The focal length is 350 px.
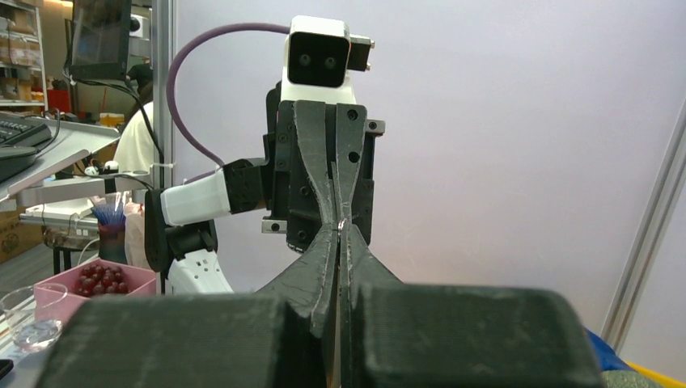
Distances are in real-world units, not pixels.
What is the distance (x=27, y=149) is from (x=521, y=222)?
0.834 m

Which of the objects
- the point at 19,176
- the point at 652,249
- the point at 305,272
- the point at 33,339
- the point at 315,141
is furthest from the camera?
the point at 652,249

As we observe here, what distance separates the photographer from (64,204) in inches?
45.11

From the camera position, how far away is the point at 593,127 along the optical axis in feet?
2.271

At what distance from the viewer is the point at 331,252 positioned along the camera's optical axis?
110 mm

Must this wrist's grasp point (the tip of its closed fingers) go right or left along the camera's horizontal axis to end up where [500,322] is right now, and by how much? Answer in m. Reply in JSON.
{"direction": "right", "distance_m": 0.021}

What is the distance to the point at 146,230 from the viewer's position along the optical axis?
52.5 centimetres

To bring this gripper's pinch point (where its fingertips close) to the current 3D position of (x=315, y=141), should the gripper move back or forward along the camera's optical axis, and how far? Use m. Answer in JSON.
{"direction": "forward", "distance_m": 0.073}

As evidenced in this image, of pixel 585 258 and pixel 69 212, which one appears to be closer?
pixel 585 258

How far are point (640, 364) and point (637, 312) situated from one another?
0.108 metres

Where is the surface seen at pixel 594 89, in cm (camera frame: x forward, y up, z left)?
(67.2, 20.1, -49.8)

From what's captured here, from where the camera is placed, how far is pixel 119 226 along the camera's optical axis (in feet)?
2.784

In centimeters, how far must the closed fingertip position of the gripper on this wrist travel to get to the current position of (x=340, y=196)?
5.2

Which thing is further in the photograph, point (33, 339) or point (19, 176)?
point (33, 339)

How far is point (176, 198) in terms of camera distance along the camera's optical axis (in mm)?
477

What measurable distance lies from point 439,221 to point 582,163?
1.040ft

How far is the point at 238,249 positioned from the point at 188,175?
0.183m

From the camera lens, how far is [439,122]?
26.84 inches

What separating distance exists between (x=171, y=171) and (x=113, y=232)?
0.323 metres

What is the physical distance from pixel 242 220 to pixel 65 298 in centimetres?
35.0

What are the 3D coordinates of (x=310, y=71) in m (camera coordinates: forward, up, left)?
(0.247, 0.086, 0.021)

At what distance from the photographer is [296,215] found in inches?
9.07

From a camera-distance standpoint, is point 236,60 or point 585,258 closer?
point 236,60

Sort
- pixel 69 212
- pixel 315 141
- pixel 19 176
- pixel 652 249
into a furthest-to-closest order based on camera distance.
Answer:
pixel 69 212
pixel 652 249
pixel 19 176
pixel 315 141

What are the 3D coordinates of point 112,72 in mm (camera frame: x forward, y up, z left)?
(528, 184, 348)

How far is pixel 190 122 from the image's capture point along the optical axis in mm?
665

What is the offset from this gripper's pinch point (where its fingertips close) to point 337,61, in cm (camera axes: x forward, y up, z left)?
(9.3, 10.9, -0.5)
